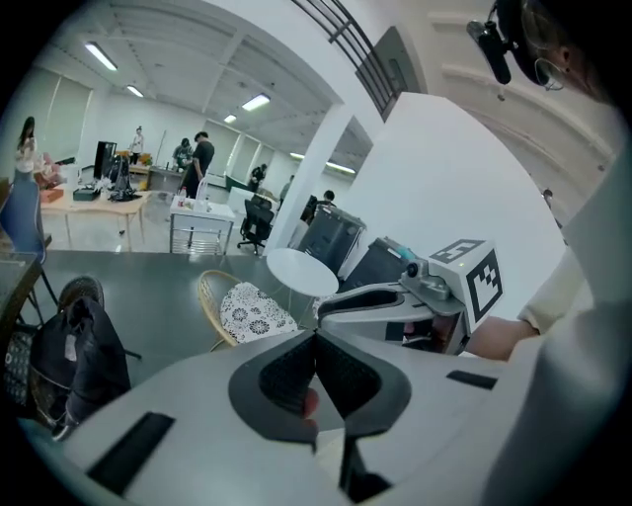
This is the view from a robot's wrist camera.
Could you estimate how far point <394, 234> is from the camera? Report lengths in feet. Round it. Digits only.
6
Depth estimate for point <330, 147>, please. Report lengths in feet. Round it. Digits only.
6
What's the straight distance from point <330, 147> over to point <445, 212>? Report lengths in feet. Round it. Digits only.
5
